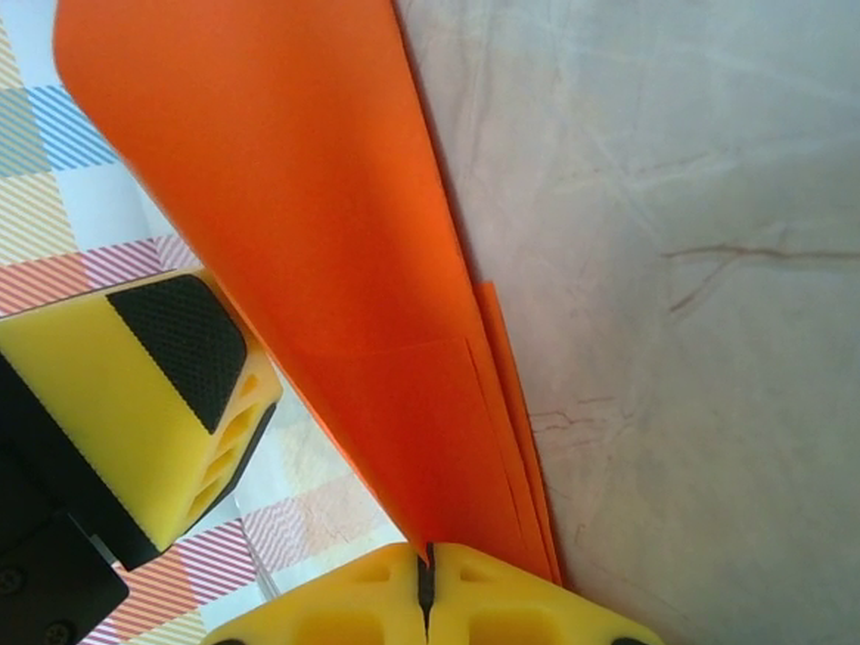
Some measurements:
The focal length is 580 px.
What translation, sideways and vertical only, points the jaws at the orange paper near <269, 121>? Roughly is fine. Correction is 2 cm left and 7 cm up.
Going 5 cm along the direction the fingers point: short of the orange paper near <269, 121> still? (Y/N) N
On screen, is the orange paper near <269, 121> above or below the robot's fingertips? The orange paper near <269, 121> appears above the robot's fingertips in the photo.
